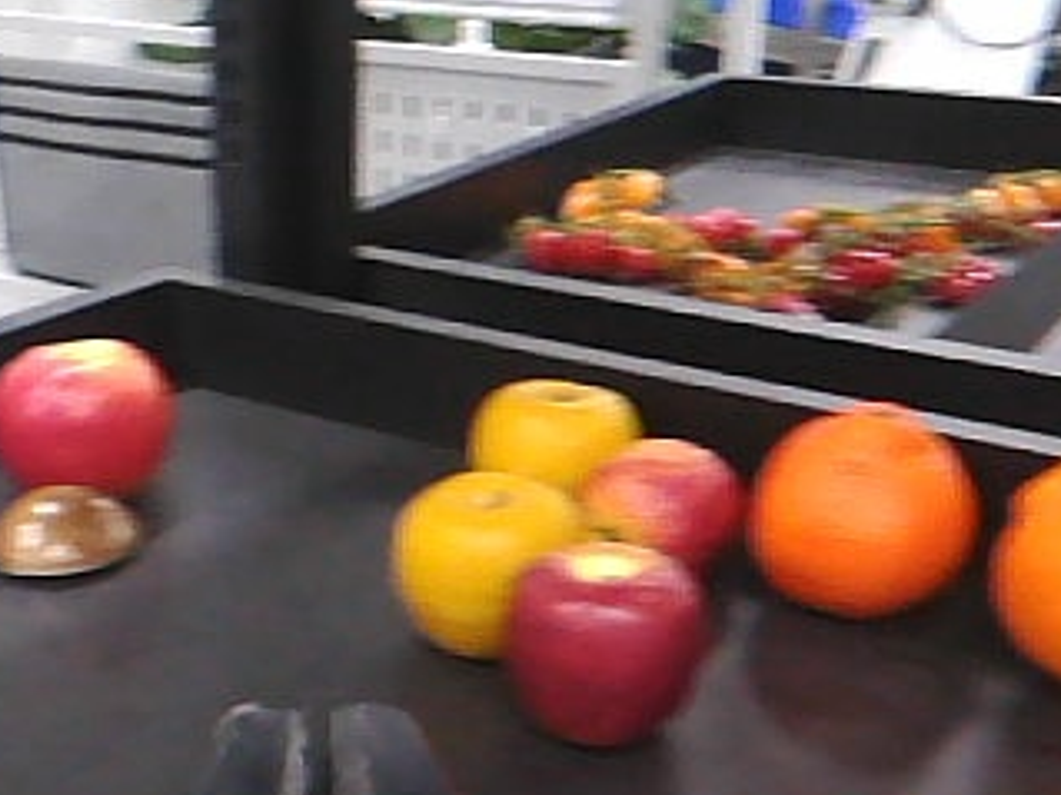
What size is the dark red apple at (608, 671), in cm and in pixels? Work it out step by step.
Actual size ~ 7.8 cm
Opposite edges: (608, 543), (608, 746)
Size in pixels = 746 - 543 = 203 px
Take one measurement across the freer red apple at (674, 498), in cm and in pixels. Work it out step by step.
Actual size ~ 7.0 cm
Opposite edges: (594, 469), (740, 523)
Size in pixels = sqrt((740 - 594)**2 + (523 - 469)**2) = 156 px
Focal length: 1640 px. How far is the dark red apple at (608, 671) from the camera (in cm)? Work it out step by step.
Depth = focal length * actual size / size in pixels = 1640 * 7.8 / 203 = 63.0 cm
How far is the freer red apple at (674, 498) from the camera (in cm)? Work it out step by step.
Depth = focal length * actual size / size in pixels = 1640 * 7.0 / 156 = 73.6 cm
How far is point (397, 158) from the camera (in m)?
1.792
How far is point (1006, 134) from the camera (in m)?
1.477
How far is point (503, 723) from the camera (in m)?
0.655
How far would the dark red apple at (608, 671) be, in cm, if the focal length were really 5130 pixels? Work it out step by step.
Depth = focal length * actual size / size in pixels = 5130 * 7.8 / 203 = 197.1 cm
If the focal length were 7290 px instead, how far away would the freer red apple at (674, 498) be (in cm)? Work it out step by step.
Depth = focal length * actual size / size in pixels = 7290 * 7.0 / 156 = 327.1 cm
